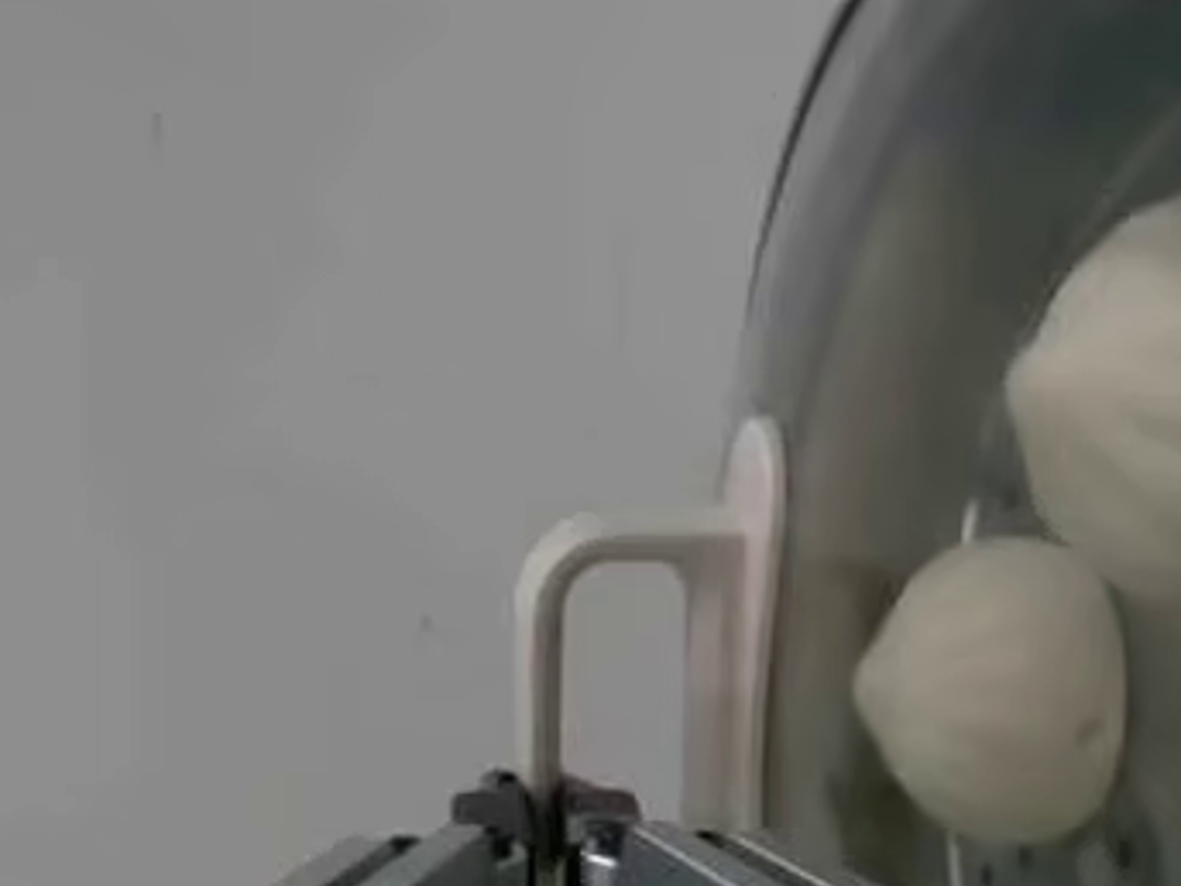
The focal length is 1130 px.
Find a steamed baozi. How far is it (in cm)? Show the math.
Location: (993, 667)
Edge pixels: (990, 540), (990, 839)
Span in pixels = 839 − 540 = 299 px
Actual span ≈ 7.3 cm
Distance from the camera = focal length × actual span ÷ span in pixels = 1130 × 7.3 ÷ 299 = 27.6 cm
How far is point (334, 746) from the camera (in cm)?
57.2
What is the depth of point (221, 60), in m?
0.51
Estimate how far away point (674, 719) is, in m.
0.56
